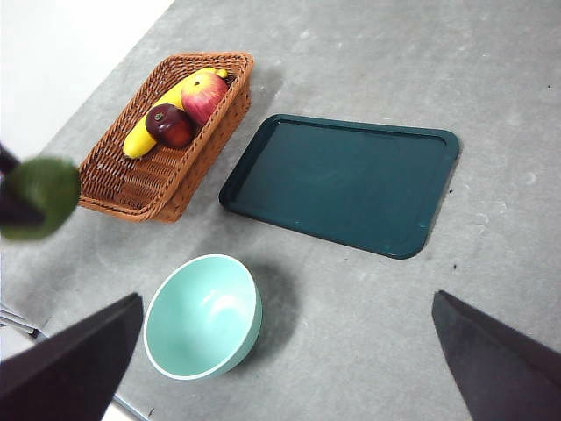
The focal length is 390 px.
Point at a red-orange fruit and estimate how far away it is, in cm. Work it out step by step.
Position in the image: (202, 96)
Opposite edges: (187, 113), (218, 75)
Span in the image = sqrt((218 - 187)**2 + (113 - 75)**2) = 49 px
Physical span ~ 6.8 cm
Depth = focal length * physical span / span in the image = 390 * 6.8 / 49 = 54.1 cm
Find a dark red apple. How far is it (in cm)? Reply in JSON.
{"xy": [169, 124], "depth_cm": 54.8}
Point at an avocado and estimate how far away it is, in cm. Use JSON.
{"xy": [38, 197], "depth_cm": 28.4}
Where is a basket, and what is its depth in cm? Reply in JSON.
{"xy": [132, 180], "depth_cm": 59.8}
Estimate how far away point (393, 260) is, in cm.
39.2
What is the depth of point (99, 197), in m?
0.580
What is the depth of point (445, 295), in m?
0.117
